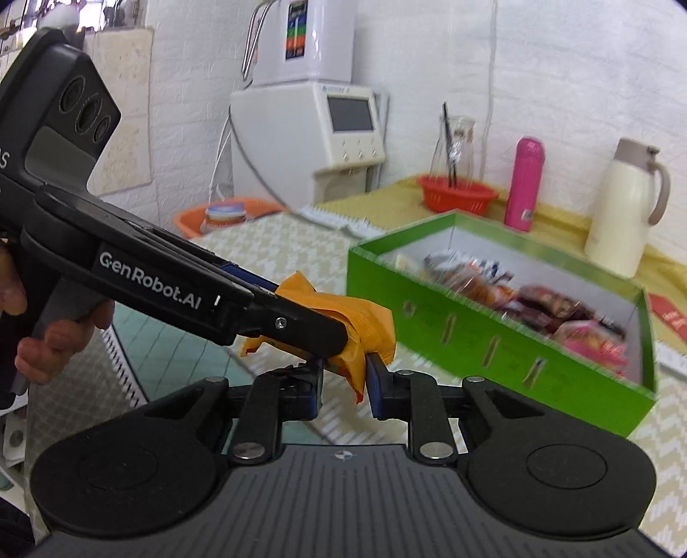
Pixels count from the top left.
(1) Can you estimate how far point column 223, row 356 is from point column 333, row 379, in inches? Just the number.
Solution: 3.7
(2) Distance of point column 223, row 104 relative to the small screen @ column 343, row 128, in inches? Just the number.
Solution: 20.5
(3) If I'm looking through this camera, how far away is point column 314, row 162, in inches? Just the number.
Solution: 28.8
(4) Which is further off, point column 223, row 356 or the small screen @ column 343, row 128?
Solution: small screen @ column 343, row 128
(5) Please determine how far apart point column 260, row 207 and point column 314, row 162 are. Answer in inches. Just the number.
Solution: 8.4
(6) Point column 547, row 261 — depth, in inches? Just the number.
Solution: 13.1
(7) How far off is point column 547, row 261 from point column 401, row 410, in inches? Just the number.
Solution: 13.3
